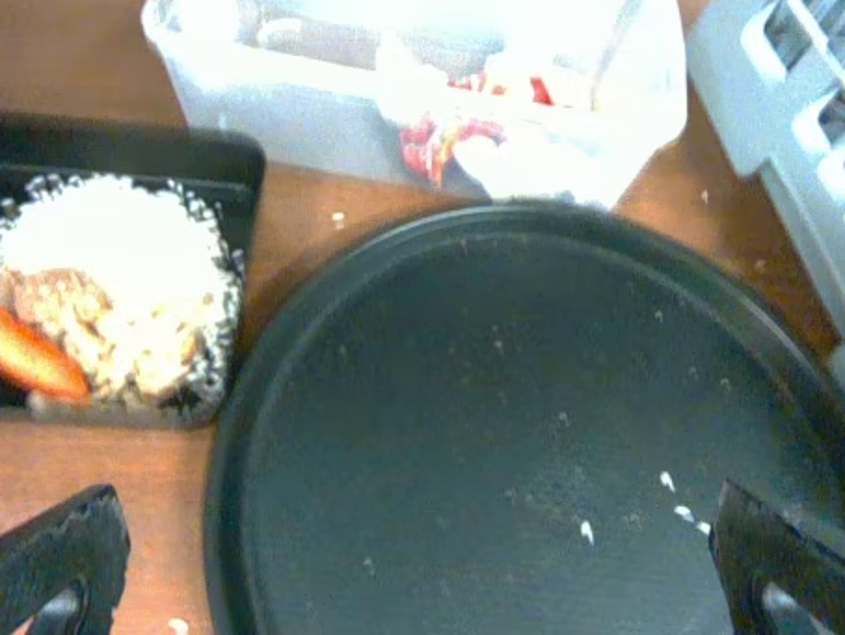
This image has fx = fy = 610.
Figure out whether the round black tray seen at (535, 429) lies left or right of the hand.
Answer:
right
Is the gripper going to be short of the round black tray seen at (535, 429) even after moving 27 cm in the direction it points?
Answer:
no
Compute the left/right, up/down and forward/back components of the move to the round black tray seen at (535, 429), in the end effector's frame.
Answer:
right 6.3 cm, down 14.2 cm and forward 20.3 cm
